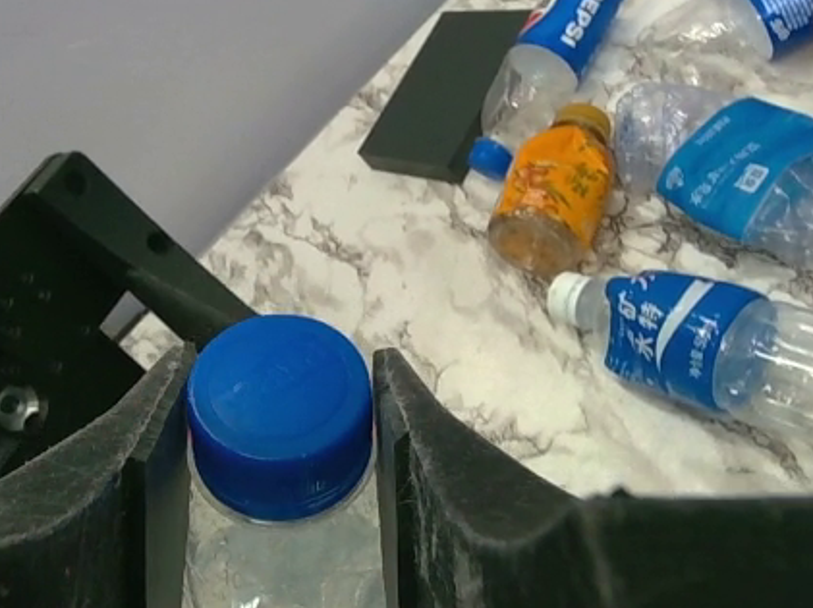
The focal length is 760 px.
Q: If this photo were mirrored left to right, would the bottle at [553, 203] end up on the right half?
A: no
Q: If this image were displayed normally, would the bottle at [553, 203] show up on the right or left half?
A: right
